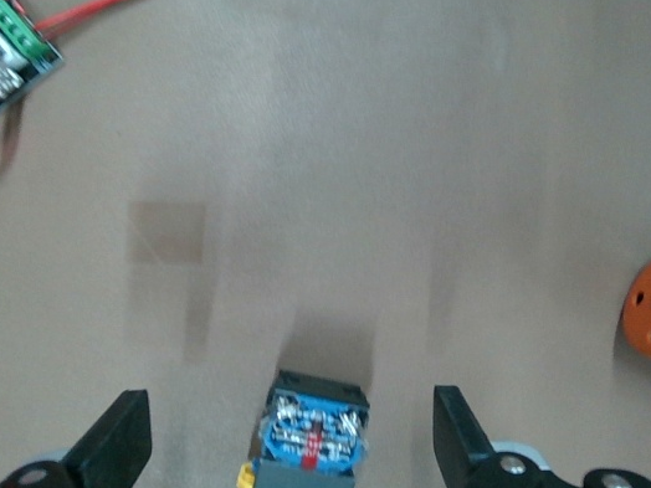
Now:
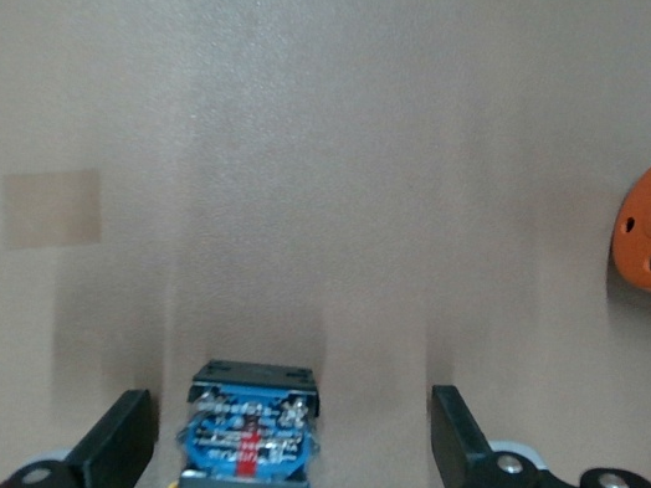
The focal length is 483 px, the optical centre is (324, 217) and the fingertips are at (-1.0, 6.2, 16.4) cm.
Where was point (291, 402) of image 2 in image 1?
[348, 414]
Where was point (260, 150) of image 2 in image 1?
[335, 201]
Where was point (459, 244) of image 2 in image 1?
[492, 295]
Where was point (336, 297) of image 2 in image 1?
[386, 328]
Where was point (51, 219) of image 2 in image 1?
[163, 240]
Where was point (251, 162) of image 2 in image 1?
[327, 210]
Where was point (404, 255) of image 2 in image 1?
[446, 300]
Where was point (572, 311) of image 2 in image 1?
[581, 363]
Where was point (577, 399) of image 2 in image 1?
[577, 435]
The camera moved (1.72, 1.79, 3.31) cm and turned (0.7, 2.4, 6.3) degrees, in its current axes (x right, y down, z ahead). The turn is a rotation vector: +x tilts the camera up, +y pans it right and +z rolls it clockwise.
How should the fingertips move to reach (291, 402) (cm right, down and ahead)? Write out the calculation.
In image 1: (348, 414)
Lens distortion: small
With the camera's turn undone = (348, 414) rotated by (-0.7, -2.4, -6.3) degrees = (350, 418)
Disparity in x = 350 - 291 = 59 px
Pixels from centre = 350 - 324 = 26 px
Depth = (focal length * move right - pixels from centre * move ahead) / disparity = (483 * 1.72 - 26 * 3.31) / 59 = (830.76 - 86.06) / 59 = 744.7 / 59 = 12.6 cm
Right of the camera = (x - centre x) * depth / focal length = (291 - 324) * 12.6 / 483 = -0.9 cm
Down from the camera = (y - centre y) * depth / focal length = (402 - 217) * 12.6 / 483 = 4.8 cm
Offset = (right, down, depth) - fingertips = (-0.9, 4.8, 12.6) - (-1.0, 6.2, 16.4) = (0.1, -1.4, -3.8) cm
Would closing now pinch that exact spot? maybe
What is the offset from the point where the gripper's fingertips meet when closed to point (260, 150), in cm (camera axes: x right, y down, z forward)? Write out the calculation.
In image 1: (335, 201)
Lens distortion: small
With the camera's turn undone = (335, 201) rotated by (-0.7, -2.4, -6.3) degrees = (313, 207)
Disparity in y = 207 - 150 = 57 px
Pixels from centre = 207 - 217 = -10 px
Depth = (focal length * move down - pixels from centre * move ahead) / disparity = (483 * 1.79 - (-10) * 3.31) / 57 = (864.57 - (-33.1)) / 57 = 897.67 / 57 = 15.7 cm
Right of the camera = (x - centre x) * depth / focal length = (260 - 324) * 15.7 / 483 = -2.1 cm
Down from the camera = (y - centre y) * depth / focal length = (150 - 217) * 15.7 / 483 = -2.2 cm
Offset = (right, down, depth) - fingertips = (-2.1, -2.2, 15.7) - (-1.0, 6.2, 16.4) = (-1.1, -8.4, -0.7) cm
Would closing now pinch that exact spot? no
